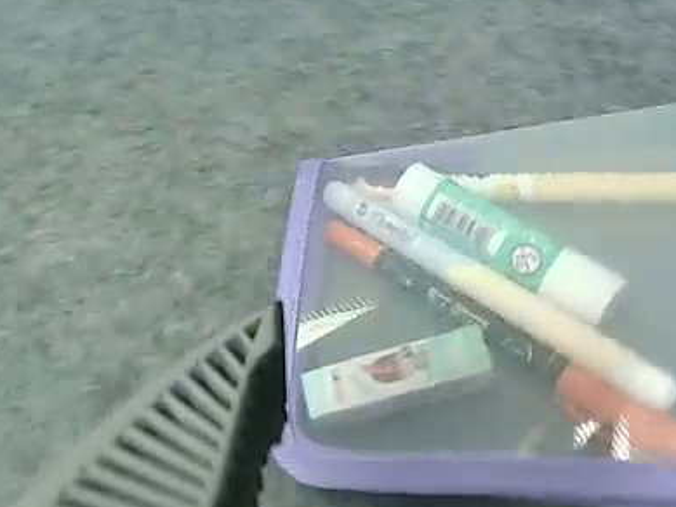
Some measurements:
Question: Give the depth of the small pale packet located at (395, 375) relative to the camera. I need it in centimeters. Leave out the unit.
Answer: 25.7

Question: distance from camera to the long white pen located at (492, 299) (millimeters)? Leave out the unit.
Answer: 261

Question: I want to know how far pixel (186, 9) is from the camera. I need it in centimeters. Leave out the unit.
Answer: 38.8

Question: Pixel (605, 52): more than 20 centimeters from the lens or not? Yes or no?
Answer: yes

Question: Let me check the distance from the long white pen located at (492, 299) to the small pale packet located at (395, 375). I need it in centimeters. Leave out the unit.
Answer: 4.1

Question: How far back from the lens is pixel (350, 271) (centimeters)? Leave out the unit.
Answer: 28.2

